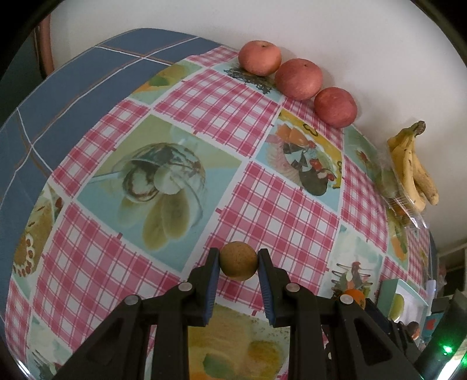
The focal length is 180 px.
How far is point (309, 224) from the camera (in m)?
0.171
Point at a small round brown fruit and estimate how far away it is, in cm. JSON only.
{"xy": [239, 259], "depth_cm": 10.8}
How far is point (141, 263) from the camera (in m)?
0.116
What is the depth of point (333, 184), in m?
0.200
